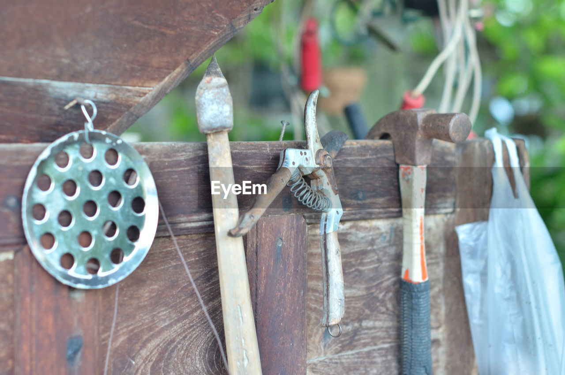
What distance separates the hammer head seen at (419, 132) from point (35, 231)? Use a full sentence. The distance from the hammer head seen at (419, 132) to point (35, 231) is 34.6 cm.
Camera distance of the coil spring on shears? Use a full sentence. The camera sees the coil spring on shears at a depth of 51.3 cm.
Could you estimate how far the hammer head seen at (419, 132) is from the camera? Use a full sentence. Looking through the camera, the hammer head seen at (419, 132) is about 58.9 cm away.
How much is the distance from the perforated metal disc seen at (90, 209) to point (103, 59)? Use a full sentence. The perforated metal disc seen at (90, 209) and point (103, 59) are 11.5 cm apart.
